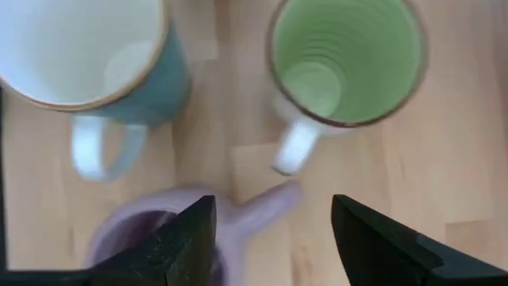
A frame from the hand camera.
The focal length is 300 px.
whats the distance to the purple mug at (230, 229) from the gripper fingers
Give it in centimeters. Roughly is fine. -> 6
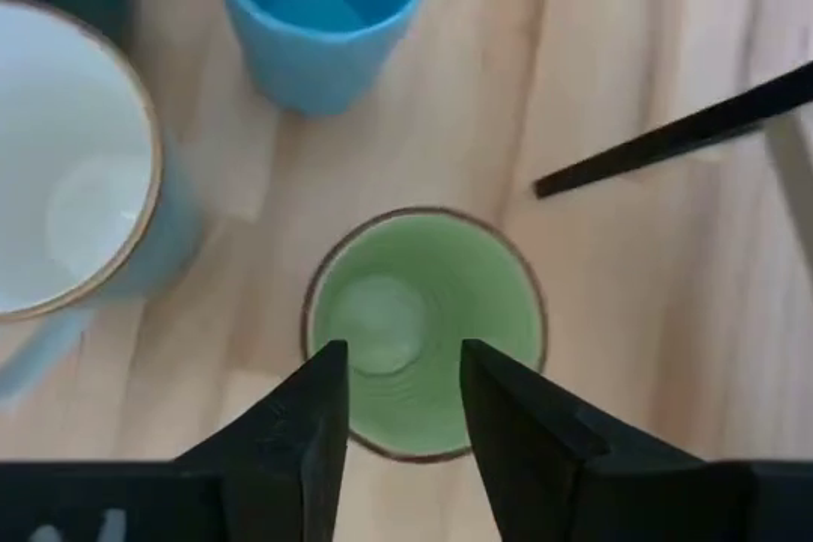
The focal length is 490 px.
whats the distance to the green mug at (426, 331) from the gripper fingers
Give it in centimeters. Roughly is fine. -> 15
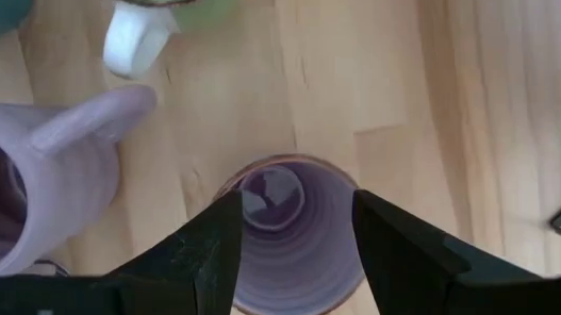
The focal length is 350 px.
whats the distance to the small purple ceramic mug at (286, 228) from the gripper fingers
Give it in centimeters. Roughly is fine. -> 16
